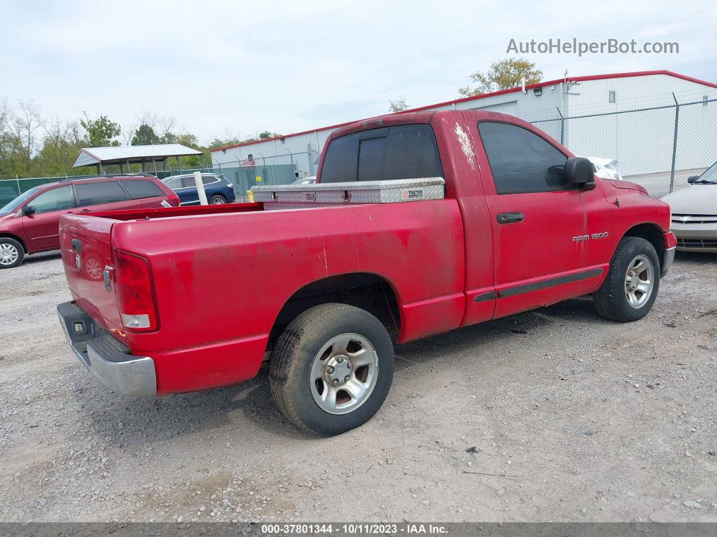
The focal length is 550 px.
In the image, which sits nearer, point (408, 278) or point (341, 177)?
point (408, 278)

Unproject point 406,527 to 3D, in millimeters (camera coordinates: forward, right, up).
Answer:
(2518, 218, -1185)

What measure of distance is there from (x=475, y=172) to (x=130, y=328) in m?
2.49

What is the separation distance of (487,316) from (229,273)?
202cm

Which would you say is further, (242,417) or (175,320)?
(242,417)

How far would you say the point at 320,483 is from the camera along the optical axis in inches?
113

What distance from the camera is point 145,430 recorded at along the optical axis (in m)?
3.59

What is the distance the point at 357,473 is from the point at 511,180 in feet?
7.91

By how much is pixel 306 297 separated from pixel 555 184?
2.27m

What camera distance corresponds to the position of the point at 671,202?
7891mm

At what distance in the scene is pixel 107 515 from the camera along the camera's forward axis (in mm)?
2723

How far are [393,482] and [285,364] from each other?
33.8 inches

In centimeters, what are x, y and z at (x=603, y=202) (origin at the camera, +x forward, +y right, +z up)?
(468, 209, 56)

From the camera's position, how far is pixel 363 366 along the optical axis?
344 cm

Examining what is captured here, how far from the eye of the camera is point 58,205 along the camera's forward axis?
38.6ft

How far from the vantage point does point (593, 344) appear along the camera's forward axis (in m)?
4.68

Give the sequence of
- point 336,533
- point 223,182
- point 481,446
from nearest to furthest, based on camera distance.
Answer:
point 336,533
point 481,446
point 223,182

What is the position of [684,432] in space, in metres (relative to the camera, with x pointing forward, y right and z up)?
(3.17, 1.88, -0.95)

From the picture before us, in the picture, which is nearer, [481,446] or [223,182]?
[481,446]

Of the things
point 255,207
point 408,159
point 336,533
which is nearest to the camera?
point 336,533

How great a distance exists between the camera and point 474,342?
488 centimetres

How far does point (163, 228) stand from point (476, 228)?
2085 mm

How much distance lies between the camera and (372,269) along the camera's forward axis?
3363 mm
